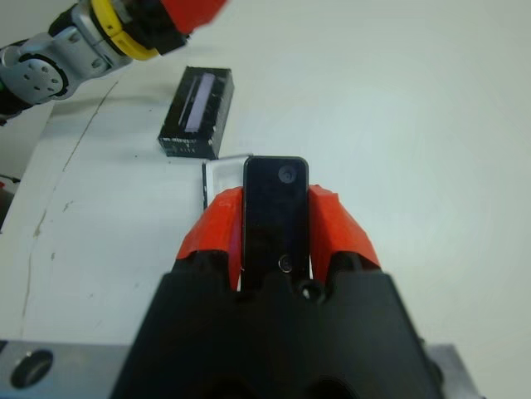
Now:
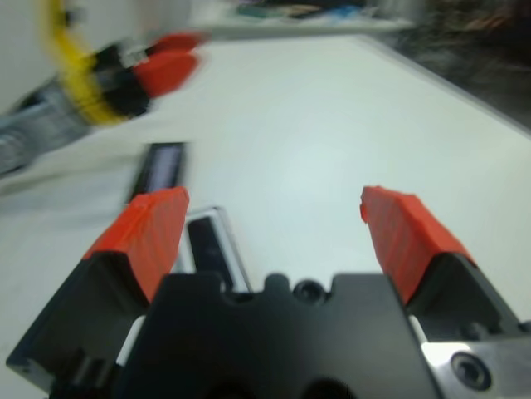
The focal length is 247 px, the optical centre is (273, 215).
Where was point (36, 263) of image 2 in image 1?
[81, 191]
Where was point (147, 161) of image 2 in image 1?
[185, 89]
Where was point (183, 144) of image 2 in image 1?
[225, 72]
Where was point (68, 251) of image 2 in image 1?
[108, 182]
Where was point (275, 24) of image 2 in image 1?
out of view
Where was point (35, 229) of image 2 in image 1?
[81, 156]
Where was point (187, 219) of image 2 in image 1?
[218, 166]
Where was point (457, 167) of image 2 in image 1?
out of view
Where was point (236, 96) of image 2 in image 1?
[301, 4]
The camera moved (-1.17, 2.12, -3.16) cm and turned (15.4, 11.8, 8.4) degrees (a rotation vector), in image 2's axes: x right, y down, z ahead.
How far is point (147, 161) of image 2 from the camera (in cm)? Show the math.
Match in image 1: (185, 89)
Lens distortion: small
Corrected for the turn = (185, 89) rotated by (-15.4, -11.8, -8.4) degrees = (120, 173)
Disparity in x = 120 - 147 = -27 px
Pixels from centre = 120 - 273 = -153 px
Depth = (focal length × move right - pixels from centre × move ahead) / disparity = (247 × (-1.17) - (-153) × (-3.16)) / (-27) = (-288.99 - 483.48) / (-27) = -772.47 / (-27) = 28.6 cm
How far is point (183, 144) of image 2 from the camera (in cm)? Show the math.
Match in image 1: (225, 72)
Lens distortion: small
Corrected for the turn = (225, 72) rotated by (-15.4, -11.8, -8.4) degrees = (162, 155)
Disparity in x = 162 - 183 = -21 px
Pixels from centre = 162 - 273 = -111 px
Depth = (focal length × move right - pixels from centre × move ahead) / disparity = (247 × (-1.17) - (-111) × (-3.16)) / (-21) = (-288.99 - 350.76) / (-21) = -639.75 / (-21) = 30.5 cm
